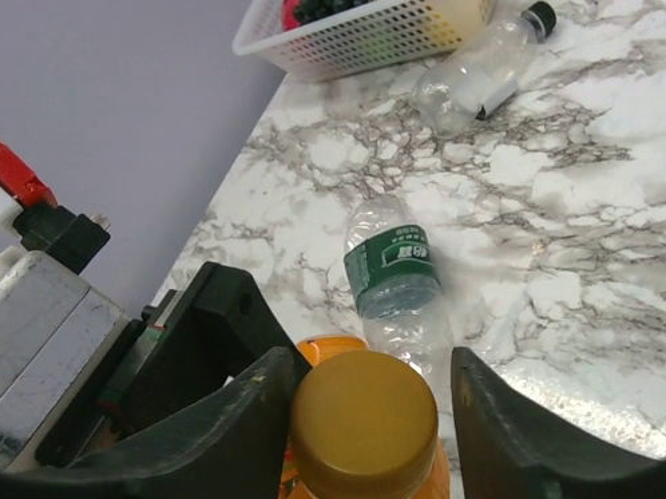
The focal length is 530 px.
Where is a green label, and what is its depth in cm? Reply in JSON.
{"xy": [399, 252], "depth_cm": 42.8}
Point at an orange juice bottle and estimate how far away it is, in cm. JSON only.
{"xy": [364, 490], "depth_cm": 12.2}
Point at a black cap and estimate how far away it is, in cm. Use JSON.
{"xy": [542, 14], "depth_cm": 48.6}
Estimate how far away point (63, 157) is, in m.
0.633
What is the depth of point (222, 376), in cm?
20.4
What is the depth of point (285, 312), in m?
0.551
